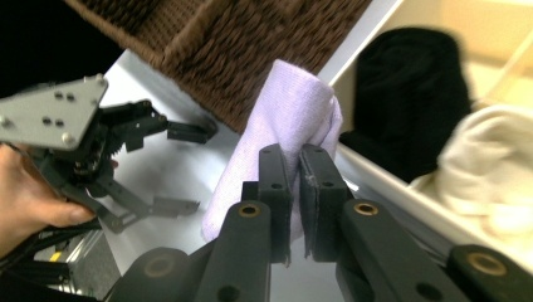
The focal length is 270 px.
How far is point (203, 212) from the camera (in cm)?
25.6
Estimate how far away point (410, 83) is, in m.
0.126
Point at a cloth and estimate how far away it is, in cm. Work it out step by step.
Pixel: (411, 91)
Edges: (358, 66), (454, 125)
Span in pixels = √((454 − 358)² + (125 − 66)²) = 113 px
True span ≈ 5.5 cm
Depth = focal length × true span ÷ span in pixels = 270 × 5.5 ÷ 113 = 13.1 cm
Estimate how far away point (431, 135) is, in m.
0.122
